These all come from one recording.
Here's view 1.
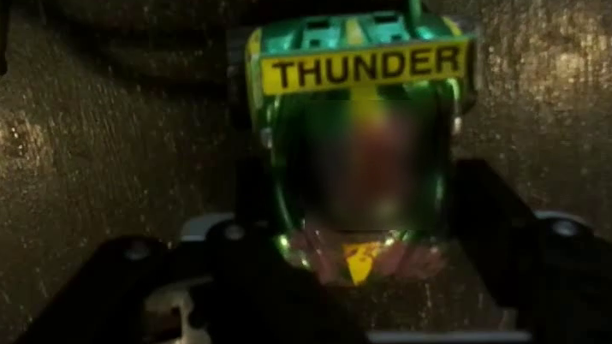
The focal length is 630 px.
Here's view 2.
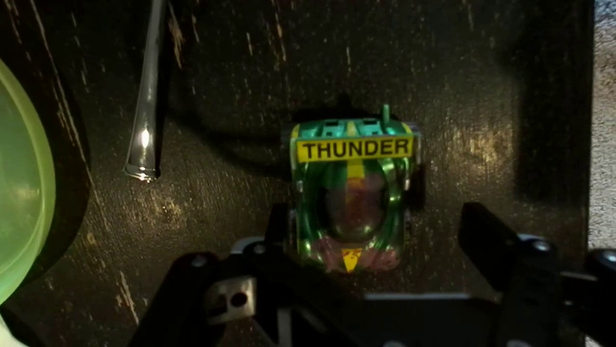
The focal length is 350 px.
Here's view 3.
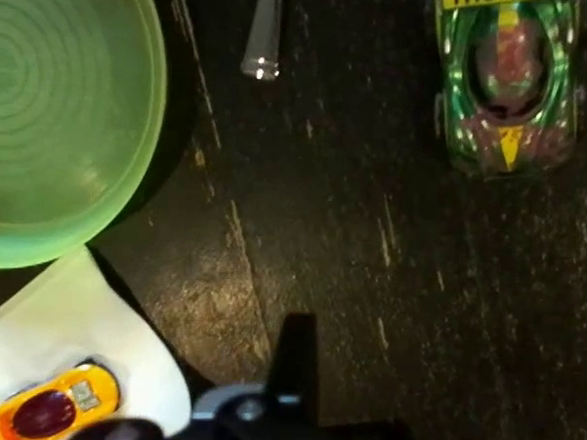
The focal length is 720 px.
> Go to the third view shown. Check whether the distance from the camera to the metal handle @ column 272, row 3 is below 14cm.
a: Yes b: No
b
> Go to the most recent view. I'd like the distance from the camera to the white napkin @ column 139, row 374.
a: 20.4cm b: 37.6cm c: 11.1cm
b
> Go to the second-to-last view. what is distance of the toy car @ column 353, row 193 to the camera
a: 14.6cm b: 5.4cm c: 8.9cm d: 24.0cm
a
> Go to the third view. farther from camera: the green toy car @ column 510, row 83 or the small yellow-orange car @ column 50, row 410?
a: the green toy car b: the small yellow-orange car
b
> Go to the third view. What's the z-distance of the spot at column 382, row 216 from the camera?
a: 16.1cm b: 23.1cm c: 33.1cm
c
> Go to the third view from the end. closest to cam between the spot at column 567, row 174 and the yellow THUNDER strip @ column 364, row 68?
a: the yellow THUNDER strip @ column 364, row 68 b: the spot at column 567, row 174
a
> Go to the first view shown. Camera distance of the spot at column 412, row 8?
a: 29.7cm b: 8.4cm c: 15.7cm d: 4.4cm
c
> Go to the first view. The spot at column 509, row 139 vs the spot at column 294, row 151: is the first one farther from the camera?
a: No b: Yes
b
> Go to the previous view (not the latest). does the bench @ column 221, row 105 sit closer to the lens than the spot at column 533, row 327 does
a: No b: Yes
a
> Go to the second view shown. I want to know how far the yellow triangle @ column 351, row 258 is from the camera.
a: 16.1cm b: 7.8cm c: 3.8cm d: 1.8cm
a
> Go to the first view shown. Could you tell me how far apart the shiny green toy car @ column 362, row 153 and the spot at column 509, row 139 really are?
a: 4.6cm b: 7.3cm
b
